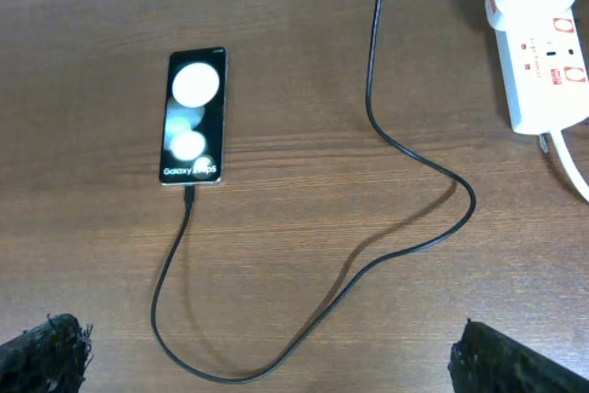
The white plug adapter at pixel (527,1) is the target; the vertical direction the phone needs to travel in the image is up.
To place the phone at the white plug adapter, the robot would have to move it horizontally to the right in the image.
